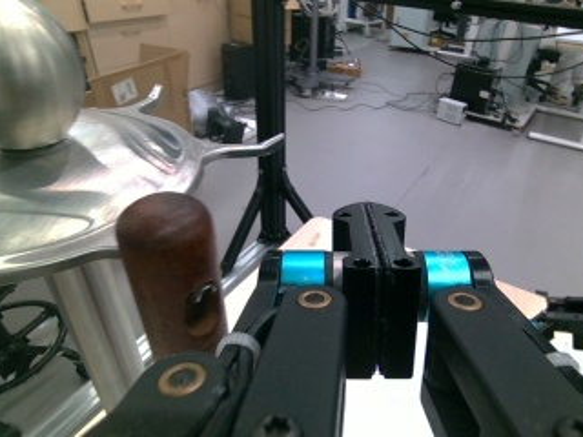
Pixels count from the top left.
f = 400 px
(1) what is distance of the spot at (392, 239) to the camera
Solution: 3.6 in.
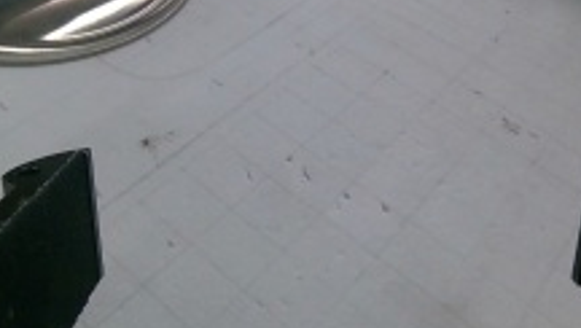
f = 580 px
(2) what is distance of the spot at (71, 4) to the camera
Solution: 9.8 in.
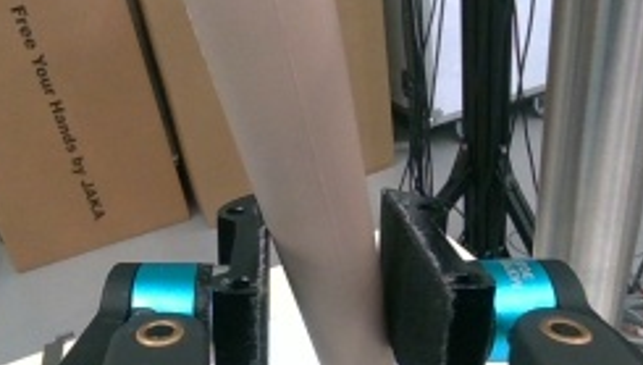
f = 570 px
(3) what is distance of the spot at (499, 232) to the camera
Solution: 59.6 in.
